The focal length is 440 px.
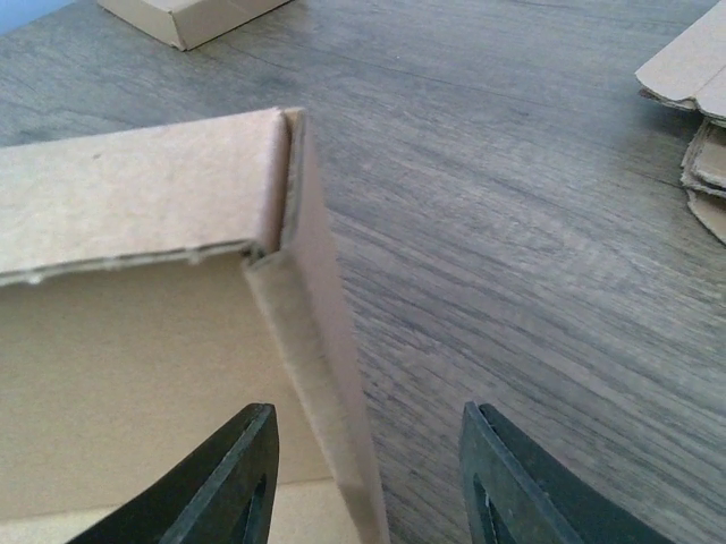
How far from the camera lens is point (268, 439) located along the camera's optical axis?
89mm

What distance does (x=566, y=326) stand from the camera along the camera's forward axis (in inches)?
7.02

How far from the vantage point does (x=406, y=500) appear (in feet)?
0.481

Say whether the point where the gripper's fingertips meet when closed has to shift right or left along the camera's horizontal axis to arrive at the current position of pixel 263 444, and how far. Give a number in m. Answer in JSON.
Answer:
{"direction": "left", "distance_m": 0.021}

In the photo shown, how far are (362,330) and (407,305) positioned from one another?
0.023 m

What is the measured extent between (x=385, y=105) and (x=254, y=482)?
10.16 inches

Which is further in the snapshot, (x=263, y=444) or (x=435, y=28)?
(x=435, y=28)

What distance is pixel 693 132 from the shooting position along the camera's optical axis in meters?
0.241

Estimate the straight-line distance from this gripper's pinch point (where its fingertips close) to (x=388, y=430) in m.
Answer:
0.071

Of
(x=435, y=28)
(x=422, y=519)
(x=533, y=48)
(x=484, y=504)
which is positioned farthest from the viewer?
(x=435, y=28)

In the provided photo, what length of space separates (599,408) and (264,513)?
0.126 metres

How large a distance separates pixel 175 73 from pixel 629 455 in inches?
15.21

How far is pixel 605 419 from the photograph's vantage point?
0.155 meters

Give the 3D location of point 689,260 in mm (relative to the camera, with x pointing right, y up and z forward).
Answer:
(144, 5, 191)

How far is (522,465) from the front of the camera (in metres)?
0.067

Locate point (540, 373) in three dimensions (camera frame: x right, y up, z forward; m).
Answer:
(0.068, -0.039, 0.168)

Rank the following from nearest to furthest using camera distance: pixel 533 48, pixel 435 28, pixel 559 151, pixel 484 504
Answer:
pixel 484 504, pixel 559 151, pixel 533 48, pixel 435 28

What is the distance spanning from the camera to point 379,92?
0.301 metres

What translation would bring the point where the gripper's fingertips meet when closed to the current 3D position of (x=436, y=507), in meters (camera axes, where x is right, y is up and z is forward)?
(0.023, -0.043, 0.049)

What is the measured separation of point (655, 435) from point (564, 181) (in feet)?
0.427

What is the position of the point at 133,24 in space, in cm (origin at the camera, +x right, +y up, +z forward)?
(-21.6, 23.5, 41.6)

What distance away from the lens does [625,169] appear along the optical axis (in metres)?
0.230

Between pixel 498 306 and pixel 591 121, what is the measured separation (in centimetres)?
14.6

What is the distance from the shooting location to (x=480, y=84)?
29.4 cm

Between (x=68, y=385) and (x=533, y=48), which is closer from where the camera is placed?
(x=68, y=385)

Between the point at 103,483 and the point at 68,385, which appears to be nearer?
the point at 68,385

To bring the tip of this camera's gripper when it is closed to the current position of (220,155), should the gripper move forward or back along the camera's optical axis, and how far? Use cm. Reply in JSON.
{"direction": "back", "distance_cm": 4.3}
